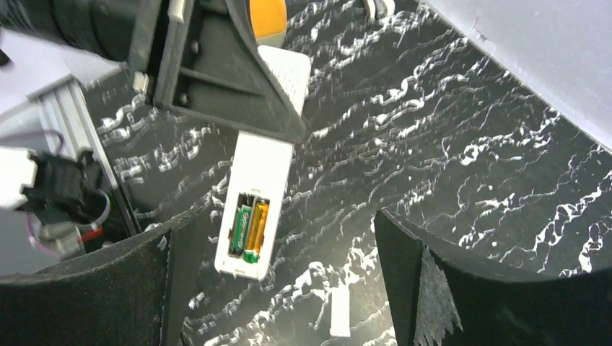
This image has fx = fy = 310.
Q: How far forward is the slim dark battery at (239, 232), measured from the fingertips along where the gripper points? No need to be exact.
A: 20mm
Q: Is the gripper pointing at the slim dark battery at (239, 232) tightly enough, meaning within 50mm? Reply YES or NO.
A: NO
